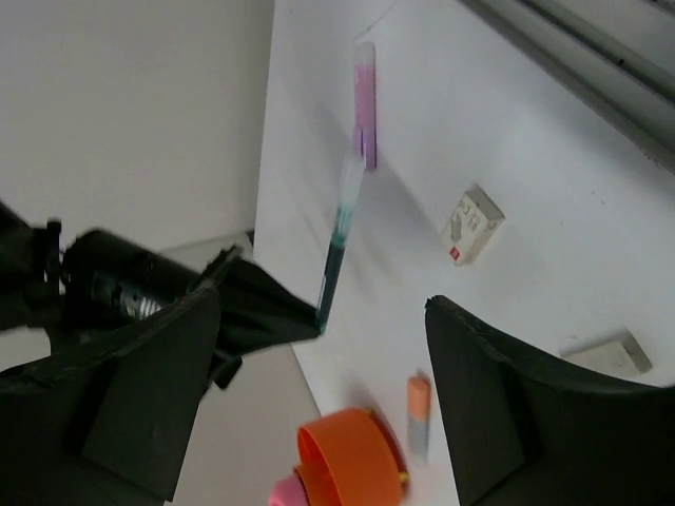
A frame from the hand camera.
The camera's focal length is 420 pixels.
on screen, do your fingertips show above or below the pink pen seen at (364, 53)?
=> In the picture, the fingertips are below the pink pen seen at (364, 53).
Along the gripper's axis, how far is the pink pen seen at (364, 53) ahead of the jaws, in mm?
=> Roughly 311mm ahead of the tips.
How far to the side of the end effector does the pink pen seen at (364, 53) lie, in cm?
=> 2.8cm right, roughly.
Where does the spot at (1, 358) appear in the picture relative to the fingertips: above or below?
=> In the picture, the spot at (1, 358) is below the fingertips.
